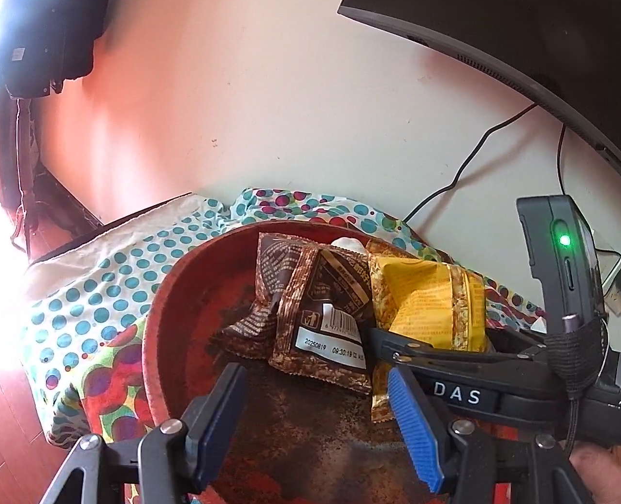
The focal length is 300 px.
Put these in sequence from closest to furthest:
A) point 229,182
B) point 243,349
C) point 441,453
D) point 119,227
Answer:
point 441,453 < point 243,349 < point 119,227 < point 229,182

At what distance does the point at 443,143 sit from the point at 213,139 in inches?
18.87

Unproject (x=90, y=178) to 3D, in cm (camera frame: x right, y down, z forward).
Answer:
(-91.9, -34.0, 97.1)

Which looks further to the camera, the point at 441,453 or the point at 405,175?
the point at 405,175

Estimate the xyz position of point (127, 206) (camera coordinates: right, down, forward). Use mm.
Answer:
(-632, -176, 884)

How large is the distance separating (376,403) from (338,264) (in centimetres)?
10.0

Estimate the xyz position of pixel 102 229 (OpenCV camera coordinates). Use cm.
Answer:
(-40.4, -5.7, 47.5)

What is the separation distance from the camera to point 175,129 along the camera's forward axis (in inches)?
26.02

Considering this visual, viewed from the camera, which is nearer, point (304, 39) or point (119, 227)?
point (304, 39)

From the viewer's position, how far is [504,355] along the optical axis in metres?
0.123

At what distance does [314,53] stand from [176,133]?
406 mm

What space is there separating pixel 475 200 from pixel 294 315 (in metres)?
0.397

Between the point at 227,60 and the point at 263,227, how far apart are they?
48.4cm

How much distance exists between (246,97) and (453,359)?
59.5 centimetres

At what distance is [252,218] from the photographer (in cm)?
47.8

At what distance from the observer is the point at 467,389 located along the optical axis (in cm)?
10.6

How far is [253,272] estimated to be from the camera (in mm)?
282

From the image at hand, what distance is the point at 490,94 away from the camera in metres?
0.353

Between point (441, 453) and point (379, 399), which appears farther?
point (379, 399)

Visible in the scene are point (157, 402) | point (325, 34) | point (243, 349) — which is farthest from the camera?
point (325, 34)

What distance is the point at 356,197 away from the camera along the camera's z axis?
52.3 cm

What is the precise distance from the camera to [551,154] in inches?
13.23

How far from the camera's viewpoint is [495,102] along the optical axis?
0.354 meters
